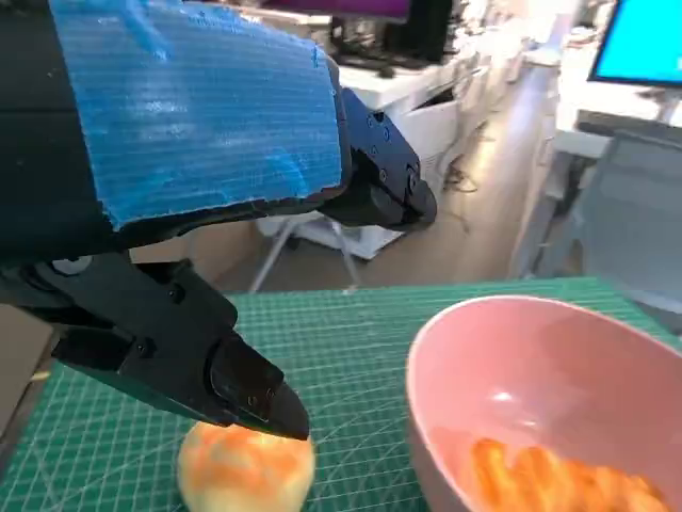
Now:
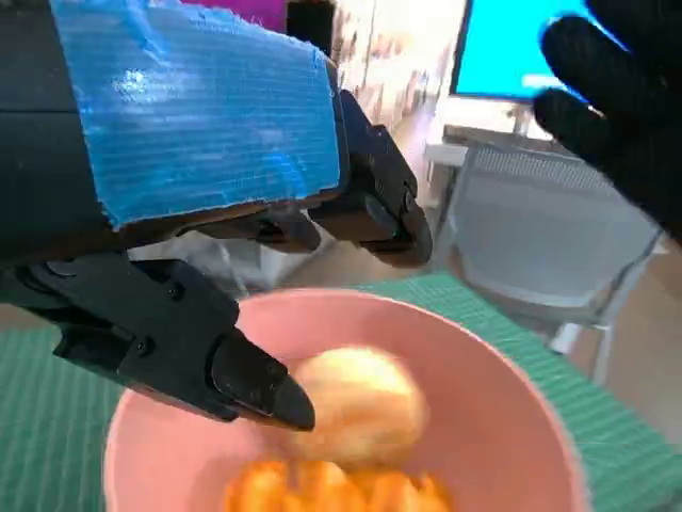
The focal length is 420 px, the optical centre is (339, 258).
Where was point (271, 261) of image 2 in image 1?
[372, 237]
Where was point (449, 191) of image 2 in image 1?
[573, 182]
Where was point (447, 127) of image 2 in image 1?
[580, 112]
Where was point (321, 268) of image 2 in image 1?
[419, 247]
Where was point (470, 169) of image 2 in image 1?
[609, 160]
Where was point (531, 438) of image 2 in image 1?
out of view
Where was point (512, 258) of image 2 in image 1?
[641, 258]
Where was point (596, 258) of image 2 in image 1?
out of view
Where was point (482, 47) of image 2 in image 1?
[636, 24]
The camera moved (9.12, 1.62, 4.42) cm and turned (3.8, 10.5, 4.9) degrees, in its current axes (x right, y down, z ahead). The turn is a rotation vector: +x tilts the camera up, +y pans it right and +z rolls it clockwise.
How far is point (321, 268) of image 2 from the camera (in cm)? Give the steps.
Same point in image 1: (419, 247)
Lens distortion: small
Corrected for the turn = (419, 247) rotated by (-3.8, -10.5, -4.9) degrees = (341, 271)
Parallax in x = 341 − 321 = 20 px
Pixels from centre = 341 − 339 = 2 px
Depth = (focal length × move right − pixels from centre × move ahead) ÷ parallax = (420 × 9.12 − 2 × 4.42) ÷ 20 = (3830.4 − 8.84) ÷ 20 = 3821.56 ÷ 20 = 191.1 cm
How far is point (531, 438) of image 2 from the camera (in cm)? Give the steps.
Same point in image 1: out of view, so can't triangulate
Depth by eye ≈ 19.5 cm
